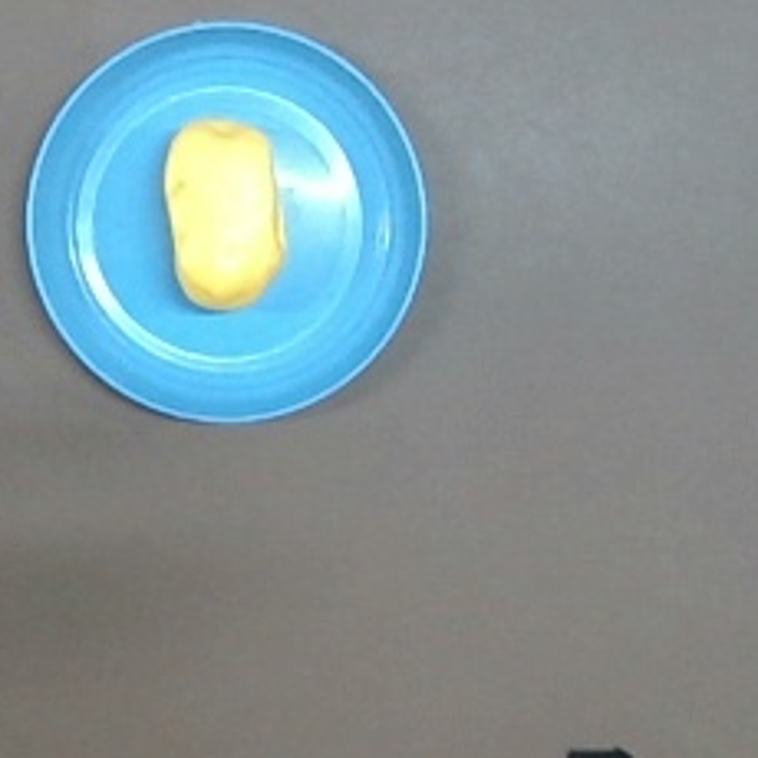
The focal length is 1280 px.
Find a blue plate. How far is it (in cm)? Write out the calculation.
Position in the image: (255, 364)
Edge pixels: (28, 222), (426, 222)
Size in the image = 426 - 28 = 398 px
True size ≈ 19.7 cm
Depth = focal length × true size / size in the image = 1280 × 19.7 / 398 = 63.4 cm
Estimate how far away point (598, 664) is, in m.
0.67
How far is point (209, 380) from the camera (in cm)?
64.4
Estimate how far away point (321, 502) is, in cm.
65.9
